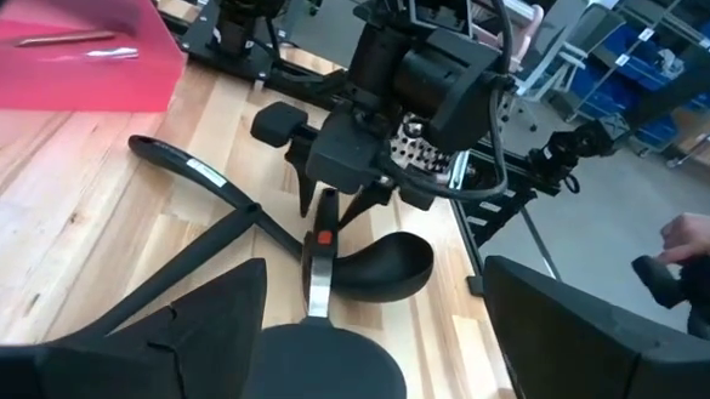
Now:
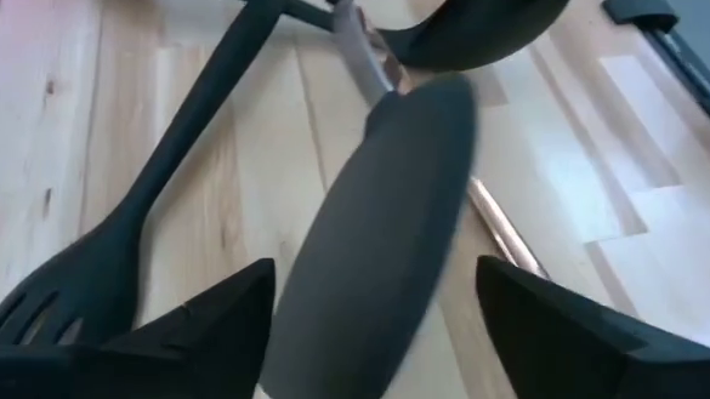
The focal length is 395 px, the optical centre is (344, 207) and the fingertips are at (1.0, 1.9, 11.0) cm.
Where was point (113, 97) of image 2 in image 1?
[114, 239]
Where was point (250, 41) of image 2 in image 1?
[224, 239]
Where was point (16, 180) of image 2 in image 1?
[17, 279]
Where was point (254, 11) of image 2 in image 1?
[235, 219]
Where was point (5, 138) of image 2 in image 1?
[24, 245]
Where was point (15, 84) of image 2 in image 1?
[49, 206]
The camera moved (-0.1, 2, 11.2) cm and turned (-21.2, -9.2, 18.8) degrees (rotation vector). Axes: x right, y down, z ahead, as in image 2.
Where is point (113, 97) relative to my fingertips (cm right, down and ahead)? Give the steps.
Match in image 1: (114, 239)
Lens distortion: small
Without the rotation = (114, 239) rotated by (21.2, 9.2, -18.8) degrees = (188, 155)
Shift in x = 188 - 113 = 75 px
Pixels from centre = 188 - 344 = -156 px
Depth = (focal length · move right - pixels from centre · move ahead) / shift = (395 · (-0.1) - (-156) · 11.2) / 75 = (-39.5 - (-1747.2)) / 75 = 1707.7 / 75 = 22.8 cm
Right of the camera ≈ -13.5 cm
Down from the camera ≈ -6.4 cm
From the fingertips = (right, down, depth) - fingertips = (-13.5, -6.4, 22.8) - (1.0, 1.9, 11.0) = (-14.5, -8.3, 11.8) cm
Between the fingers? no
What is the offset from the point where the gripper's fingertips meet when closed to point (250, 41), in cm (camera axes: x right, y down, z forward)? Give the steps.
Match in image 1: (224, 239)
Lens distortion: small
Without the rotation = (224, 239) rotated by (21.2, 9.2, -18.8) degrees = (281, 120)
Shift in y = 120 - 41 = 79 px
Pixels from centre = 120 - 207 = -87 px
Depth = (focal length · move down - pixels from centre · move ahead) / shift = (395 · 2 - (-87) · 11.2) / 79 = (790 - (-974.4)) / 79 = 1764.4 / 79 = 22.3 cm
Right of the camera = (x - centre x) · depth / focal length = (250 - 344) · 22.3 / 395 = -5.3 cm
Down from the camera = (y - centre y) · depth / focal length = (41 - 207) · 22.3 / 395 = -9.4 cm
From the fingertips = (right, down, depth) - fingertips = (-5.3, -9.4, 22.3) - (1.0, 1.9, 11.0) = (-6.3, -11.3, 11.3) cm
Between the fingers? no
